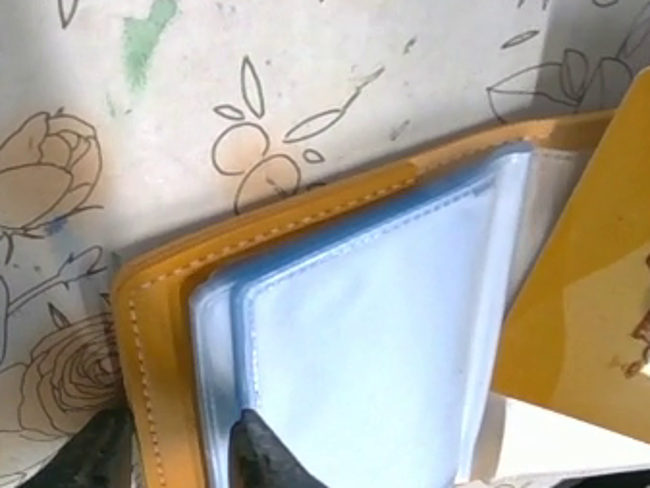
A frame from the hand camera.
distance camera the surface at (74, 112)
Report lengths in centimeters. 11.1
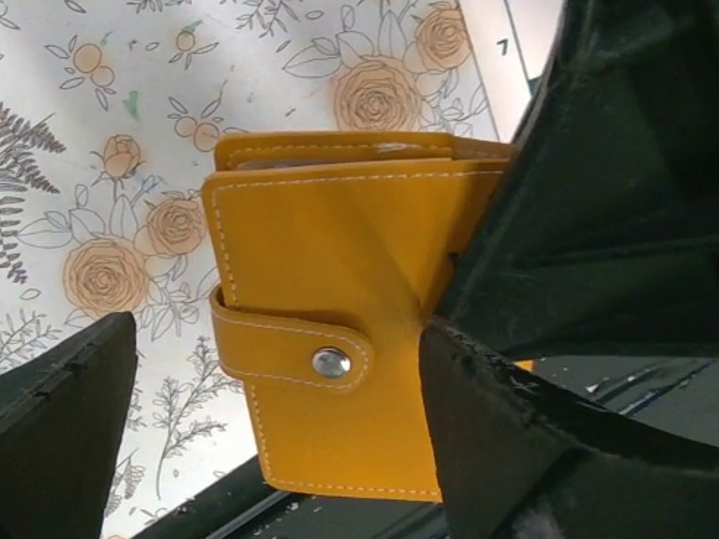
distance camera the surface at (98, 34)
Report lengths in centimeters. 25.5
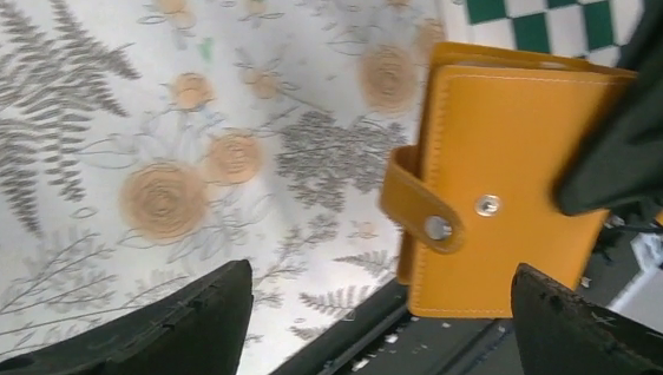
distance camera the surface at (143, 52)
Report lengths in centimeters. 25.7
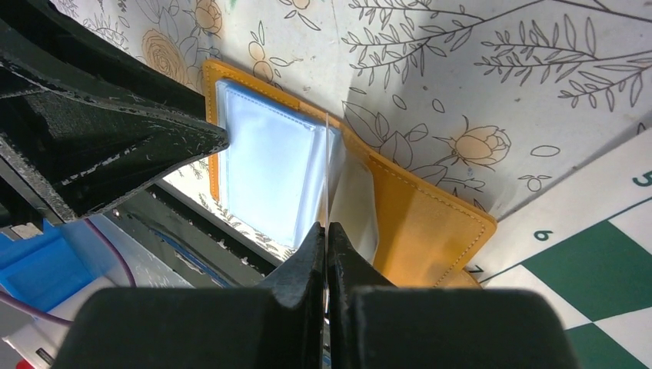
distance camera the surface at (61, 112)
Report lengths in centimeters. 12.7
